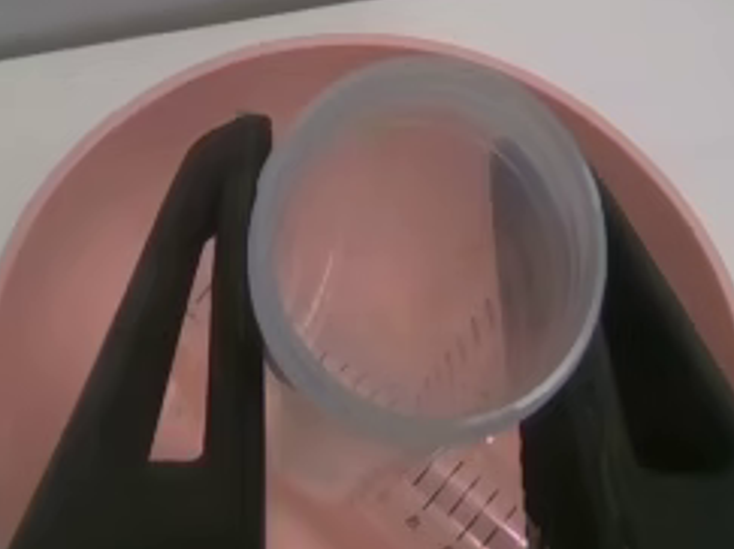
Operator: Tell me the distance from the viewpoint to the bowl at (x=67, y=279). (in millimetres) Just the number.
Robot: 202
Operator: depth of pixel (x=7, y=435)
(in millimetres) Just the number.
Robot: 182
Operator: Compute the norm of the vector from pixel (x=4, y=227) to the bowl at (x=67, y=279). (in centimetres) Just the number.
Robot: 7.2
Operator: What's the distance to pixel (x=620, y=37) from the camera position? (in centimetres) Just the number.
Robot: 30.2
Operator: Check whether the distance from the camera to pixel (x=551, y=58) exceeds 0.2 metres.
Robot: Yes.
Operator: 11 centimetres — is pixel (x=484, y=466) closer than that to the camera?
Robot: No.
